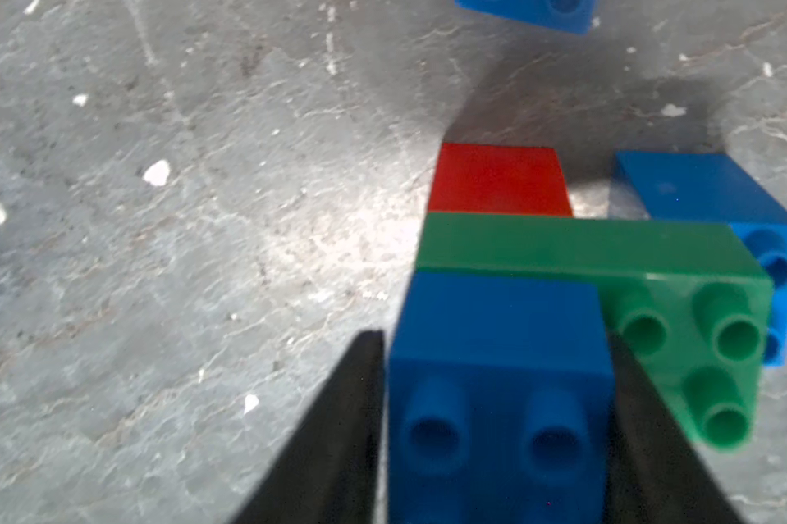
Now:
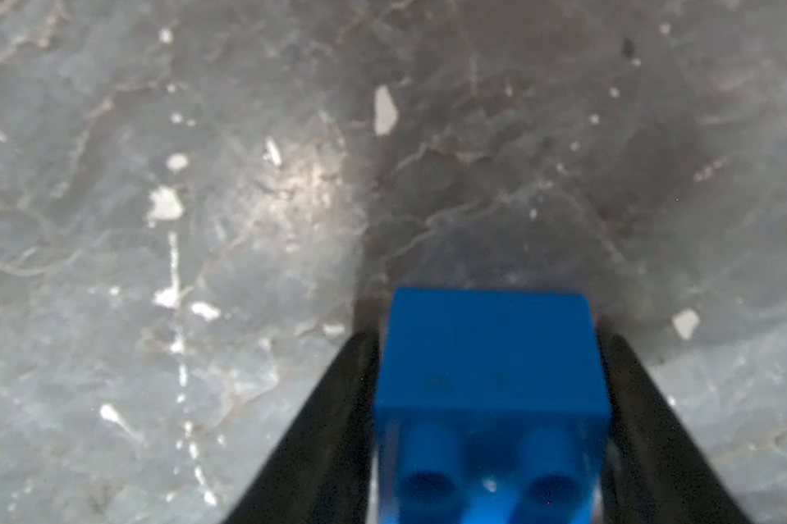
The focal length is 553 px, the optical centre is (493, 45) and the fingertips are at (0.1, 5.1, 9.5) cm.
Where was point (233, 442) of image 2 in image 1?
[360, 6]
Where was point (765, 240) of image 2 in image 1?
out of view
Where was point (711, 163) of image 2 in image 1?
out of view
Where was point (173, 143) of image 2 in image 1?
out of view
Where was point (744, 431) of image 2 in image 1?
[723, 30]
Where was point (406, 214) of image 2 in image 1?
out of view
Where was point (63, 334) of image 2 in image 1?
out of view
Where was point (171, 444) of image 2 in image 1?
[317, 6]
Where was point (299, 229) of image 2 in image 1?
out of view
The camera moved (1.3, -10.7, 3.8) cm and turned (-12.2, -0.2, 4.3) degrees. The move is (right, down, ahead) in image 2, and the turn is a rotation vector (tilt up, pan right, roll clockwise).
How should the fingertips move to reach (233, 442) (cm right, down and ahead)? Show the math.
Match in image 1: (360, 6)
Lens distortion: small
Without the rotation = (360, 6) rotated by (12.2, 0.2, -4.3) degrees = (350, -105)
Shift in y = -105 − 442 = -547 px
Pixels from centre = -105 − 45 = -150 px
Depth = (focal length × move down − pixels from centre × move ahead) ÷ shift = (553 × (-10.7) − (-150) × 3.8) ÷ (-547) = (-5917.1 − (-570)) ÷ (-547) = -5347.1 ÷ (-547) = 9.8 cm
Right of the camera ≈ -4.6 cm
Down from the camera ≈ 6.6 cm
From the fingertips = (right, down, depth) − fingertips = (-4.6, 6.6, 9.8) − (0.1, 5.1, 9.5) = (-4.7, 1.5, 0.3) cm
Would the fingertips close on that exact spot? maybe
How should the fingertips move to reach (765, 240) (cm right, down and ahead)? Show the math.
Match in image 1: out of view, so can't triangulate
Depth by eye ≈ 8.8 cm
Right of the camera ≈ 4.3 cm
Down from the camera ≈ 2.9 cm
From the fingertips = (right, down, depth) − fingertips = (4.3, 2.9, 8.8) − (0.1, 5.1, 9.5) = (4.2, -2.2, -0.7) cm
Would the fingertips close on that exact spot? no
